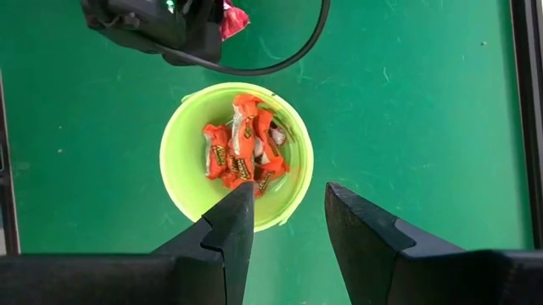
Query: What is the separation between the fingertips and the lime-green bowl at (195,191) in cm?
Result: Looks like 21.7 cm.
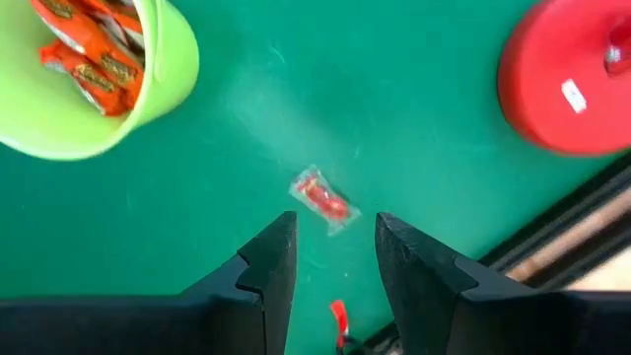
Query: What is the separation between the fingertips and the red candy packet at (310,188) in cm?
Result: Looks like 22.0 cm.
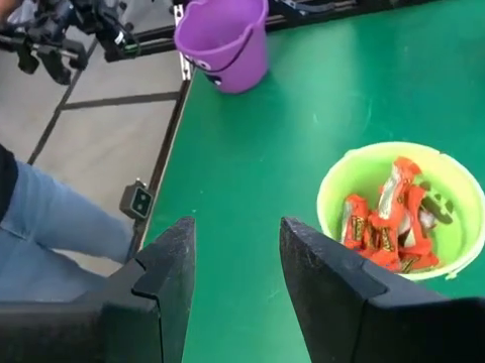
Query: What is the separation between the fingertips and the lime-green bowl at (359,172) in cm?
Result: Looks like 31.9 cm.
